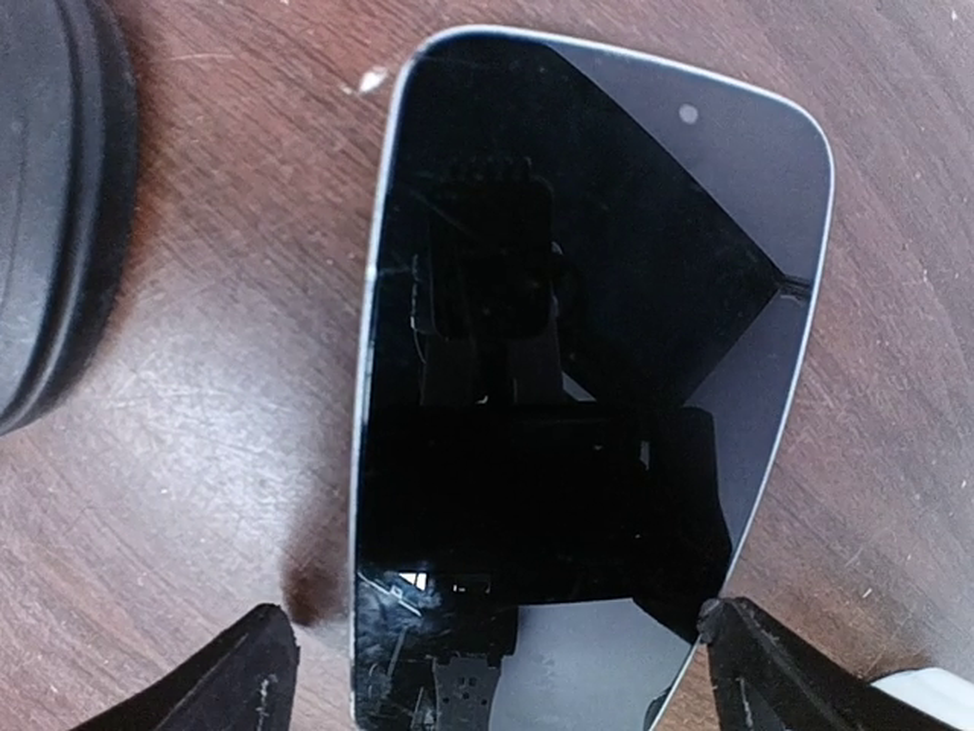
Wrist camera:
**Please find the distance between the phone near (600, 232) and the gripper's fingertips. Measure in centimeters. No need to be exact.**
About 8 cm straight-line.

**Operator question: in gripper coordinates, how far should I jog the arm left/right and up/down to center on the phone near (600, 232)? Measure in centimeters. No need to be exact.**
It's 2 cm right and 7 cm up.

